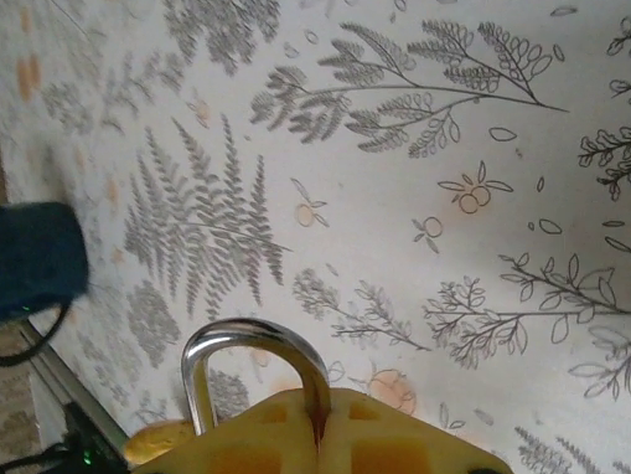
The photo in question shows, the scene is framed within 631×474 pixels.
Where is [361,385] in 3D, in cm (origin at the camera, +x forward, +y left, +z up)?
(16.5, -1.6, -5.0)

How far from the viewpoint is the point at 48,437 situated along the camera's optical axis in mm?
613

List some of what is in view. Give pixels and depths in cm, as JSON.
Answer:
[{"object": "flowered tablecloth", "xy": [531, 246], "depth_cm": 11.2}, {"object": "silvery U-shaped shackle", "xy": [247, 329], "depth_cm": 8.0}]

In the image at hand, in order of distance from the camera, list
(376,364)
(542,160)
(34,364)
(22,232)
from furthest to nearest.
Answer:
(34,364), (22,232), (376,364), (542,160)

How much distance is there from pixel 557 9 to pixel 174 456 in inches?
4.29

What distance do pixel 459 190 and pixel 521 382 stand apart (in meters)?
0.050

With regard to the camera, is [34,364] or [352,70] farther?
[34,364]

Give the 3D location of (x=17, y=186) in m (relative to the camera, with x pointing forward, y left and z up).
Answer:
(0.495, 0.309, 0.052)

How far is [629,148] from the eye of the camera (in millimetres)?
94

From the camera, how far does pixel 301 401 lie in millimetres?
85

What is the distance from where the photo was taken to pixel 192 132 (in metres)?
0.215

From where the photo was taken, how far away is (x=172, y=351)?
0.276m

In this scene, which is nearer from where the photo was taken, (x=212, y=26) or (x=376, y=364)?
(x=376, y=364)

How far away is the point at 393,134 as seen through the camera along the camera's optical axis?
135mm

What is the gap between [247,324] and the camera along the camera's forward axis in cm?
8.1

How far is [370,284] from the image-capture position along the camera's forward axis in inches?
6.01

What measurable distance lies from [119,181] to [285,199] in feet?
0.514
